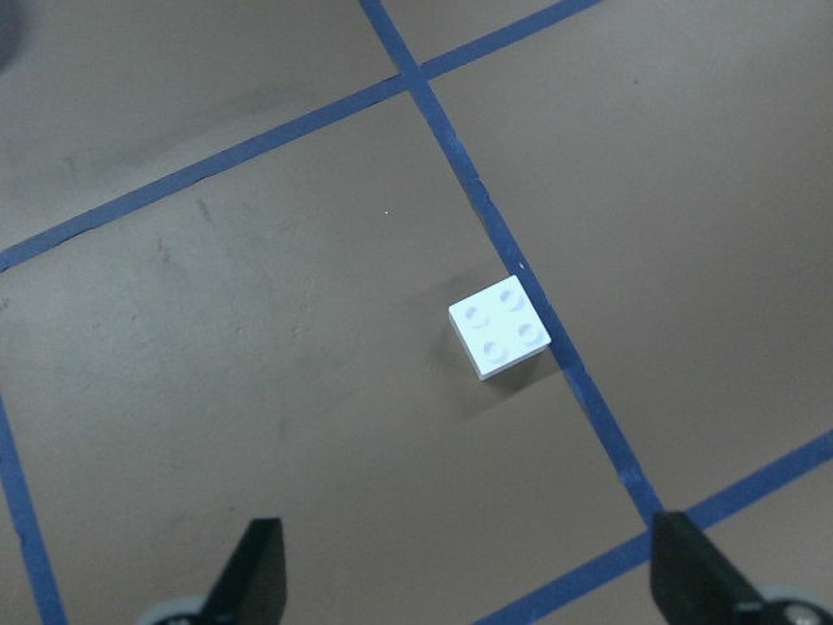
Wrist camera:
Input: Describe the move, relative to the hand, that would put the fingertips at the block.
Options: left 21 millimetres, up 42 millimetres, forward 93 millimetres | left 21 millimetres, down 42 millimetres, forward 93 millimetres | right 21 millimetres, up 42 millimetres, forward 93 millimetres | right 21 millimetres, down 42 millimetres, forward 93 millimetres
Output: right 21 millimetres, up 42 millimetres, forward 93 millimetres
